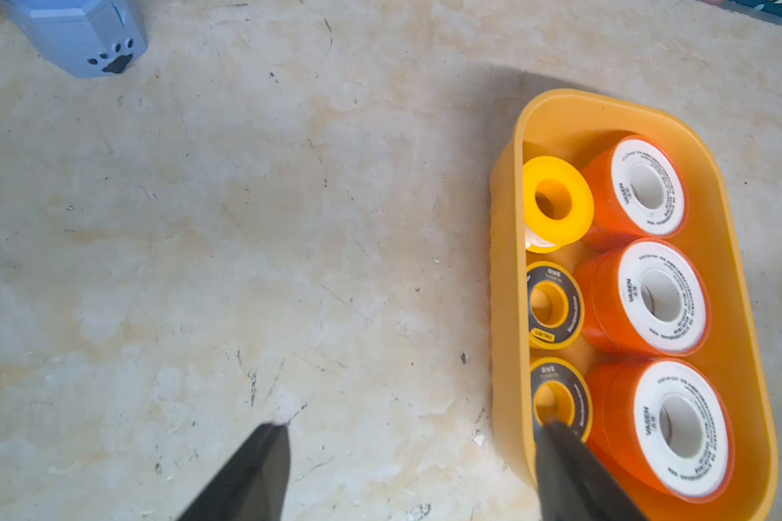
What lateral offset do the fingertips have to make up to be aligned with the white-and-orange spool at pixel 633,180? Answer in mm. Roughly is fine.
=> Right: 154 millimetres
How far away from the fingertips is the black-and-yellow spool at pixel 554,292? Answer in mm. Roughly is fine.
=> Roughly 217 millimetres
